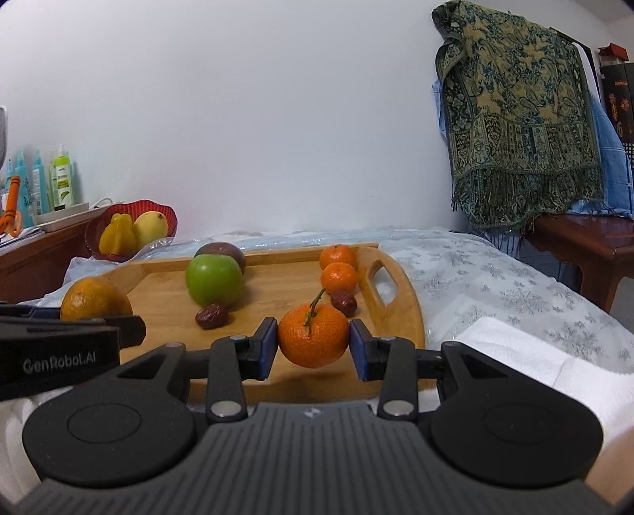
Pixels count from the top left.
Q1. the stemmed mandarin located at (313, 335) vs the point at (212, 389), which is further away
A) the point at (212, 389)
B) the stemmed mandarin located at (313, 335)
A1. B

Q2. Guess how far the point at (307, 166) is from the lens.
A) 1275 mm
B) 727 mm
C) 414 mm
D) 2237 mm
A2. B

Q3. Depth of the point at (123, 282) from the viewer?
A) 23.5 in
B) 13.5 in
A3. B

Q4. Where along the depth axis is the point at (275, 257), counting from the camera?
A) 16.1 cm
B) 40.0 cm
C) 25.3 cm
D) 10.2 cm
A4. B

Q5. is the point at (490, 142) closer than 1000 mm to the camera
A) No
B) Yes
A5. B

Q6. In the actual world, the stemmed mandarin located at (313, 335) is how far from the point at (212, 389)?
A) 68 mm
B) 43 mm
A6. A

